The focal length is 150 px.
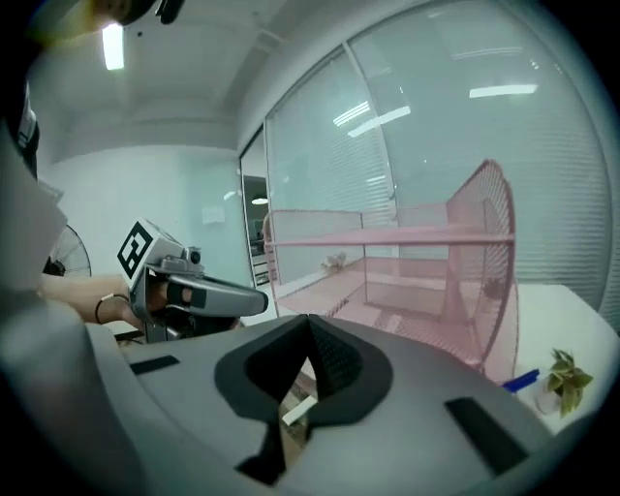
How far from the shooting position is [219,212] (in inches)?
67.91

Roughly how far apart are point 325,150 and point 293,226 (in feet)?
2.784

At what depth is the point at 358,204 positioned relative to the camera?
73.8 cm

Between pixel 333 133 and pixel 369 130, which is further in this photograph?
pixel 333 133

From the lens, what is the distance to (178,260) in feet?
0.471

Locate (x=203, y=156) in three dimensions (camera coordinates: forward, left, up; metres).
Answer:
(1.585, 1.493, 1.244)

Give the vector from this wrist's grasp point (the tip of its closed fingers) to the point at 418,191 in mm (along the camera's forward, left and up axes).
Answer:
(406, -456, 280)

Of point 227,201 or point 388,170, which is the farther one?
point 227,201

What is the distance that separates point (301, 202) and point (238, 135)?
180.9cm

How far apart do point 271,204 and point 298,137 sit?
2.179ft

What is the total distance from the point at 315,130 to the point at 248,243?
160.4 centimetres

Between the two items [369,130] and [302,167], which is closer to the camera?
[369,130]

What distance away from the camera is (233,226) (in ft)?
6.032

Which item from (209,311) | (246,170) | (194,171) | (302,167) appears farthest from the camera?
(246,170)

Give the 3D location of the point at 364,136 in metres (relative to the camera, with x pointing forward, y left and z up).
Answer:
(0.627, -0.278, 0.565)

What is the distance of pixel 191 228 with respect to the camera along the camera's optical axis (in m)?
1.508

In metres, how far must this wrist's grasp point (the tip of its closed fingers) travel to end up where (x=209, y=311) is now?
0.093

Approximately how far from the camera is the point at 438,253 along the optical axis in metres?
0.500

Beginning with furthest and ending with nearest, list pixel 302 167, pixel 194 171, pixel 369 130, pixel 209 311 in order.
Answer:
1. pixel 194 171
2. pixel 302 167
3. pixel 369 130
4. pixel 209 311

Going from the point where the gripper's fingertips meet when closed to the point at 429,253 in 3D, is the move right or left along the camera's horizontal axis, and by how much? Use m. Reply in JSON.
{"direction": "right", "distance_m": 0.516}

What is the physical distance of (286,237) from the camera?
0.683ft

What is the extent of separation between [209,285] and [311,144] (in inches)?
42.56

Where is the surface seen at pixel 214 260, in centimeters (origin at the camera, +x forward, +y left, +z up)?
(165.7, 122.1, -18.6)

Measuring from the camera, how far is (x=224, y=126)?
172.9cm

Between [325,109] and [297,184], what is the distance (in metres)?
0.565

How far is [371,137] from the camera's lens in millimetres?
603

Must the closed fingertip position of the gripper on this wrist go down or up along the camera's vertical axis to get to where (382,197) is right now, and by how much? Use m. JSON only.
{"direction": "up", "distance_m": 0.283}
